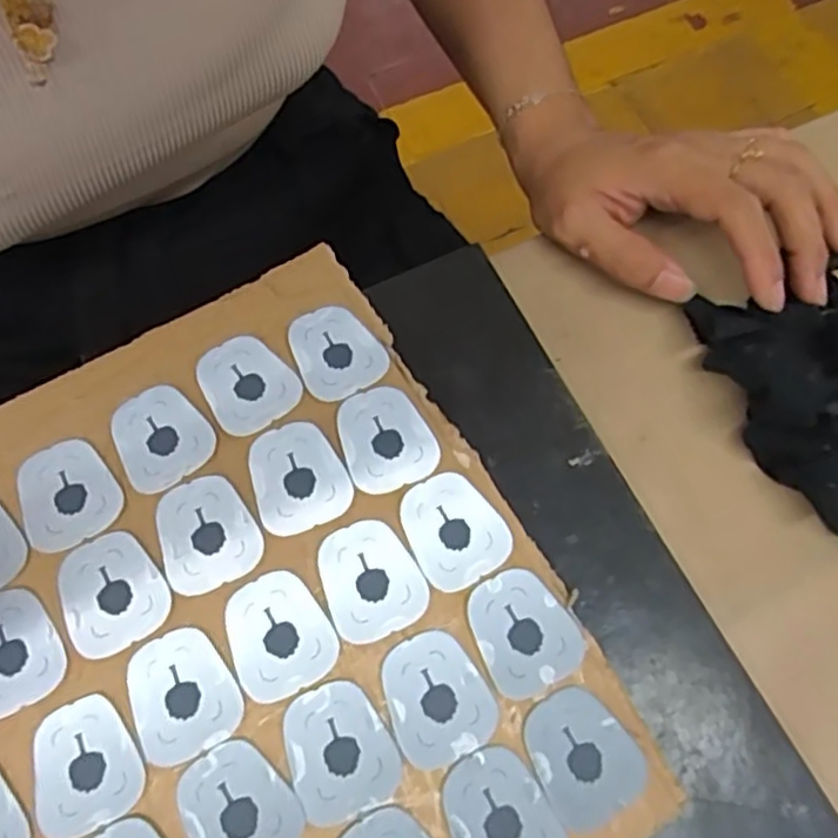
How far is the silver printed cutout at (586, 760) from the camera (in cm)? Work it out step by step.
Opposite edges: (543, 700), (618, 813)
Physical size ≈ 4.4 cm
Apparent size = √((618 − 543)² + (813 − 700)²) = 136 px
Focal length ≈ 750 px
Depth = focal length × physical size / apparent size = 750 × 4.4 / 136 = 24.3 cm
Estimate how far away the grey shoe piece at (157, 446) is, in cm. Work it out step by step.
Opposite edges: (127, 477), (209, 422)
Physical size ≈ 3.7 cm
Apparent size = √((209 − 127)² + (477 − 422)²) = 99 px
Depth = focal length × physical size / apparent size = 750 × 3.7 / 99 = 28.0 cm
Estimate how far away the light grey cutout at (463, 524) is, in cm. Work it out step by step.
Opposite edges: (418, 484), (479, 580)
Physical size ≈ 4.1 cm
Apparent size = √((479 − 418)² + (580 − 484)²) = 114 px
Depth = focal length × physical size / apparent size = 750 × 4.1 / 114 = 27.0 cm
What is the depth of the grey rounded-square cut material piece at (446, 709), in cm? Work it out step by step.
Opposite edges: (403, 641), (467, 754)
Physical size ≈ 4.3 cm
Apparent size = √((467 − 403)² + (754 − 641)²) = 130 px
Depth = focal length × physical size / apparent size = 750 × 4.3 / 130 = 24.8 cm
